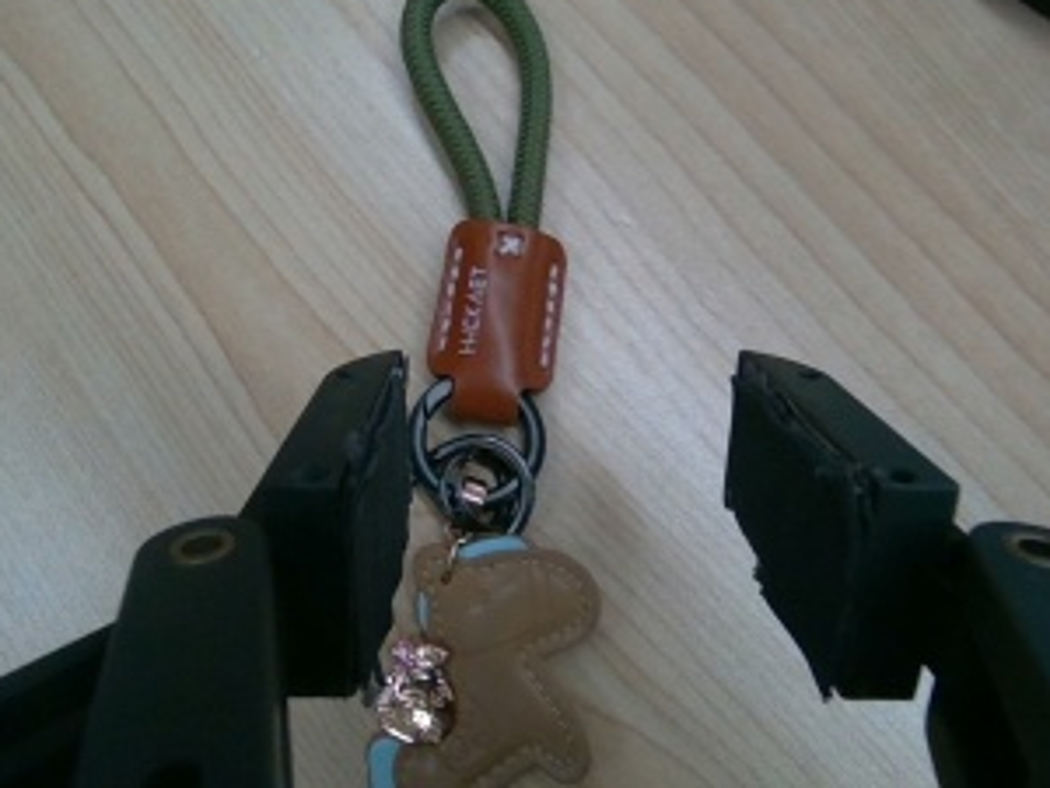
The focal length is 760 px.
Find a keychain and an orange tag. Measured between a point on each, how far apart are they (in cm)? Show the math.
Keychain: at (477, 726), depth: about 14.0 cm
Orange tag: at (495, 337), depth: about 14.9 cm
Difference across the image: about 7.2 cm
Depth difference = 14.9 - 14.0 = 0.9 cm
Total distance = sqrt(difference across the image^2 + depth difference^2) = sqrt(7.2^2 + 0.9^2) = 7.3 cm
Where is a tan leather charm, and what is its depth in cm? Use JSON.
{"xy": [516, 607], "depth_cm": 14.1}
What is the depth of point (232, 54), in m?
0.178
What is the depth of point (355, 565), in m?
0.073
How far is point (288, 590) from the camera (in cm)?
7.3
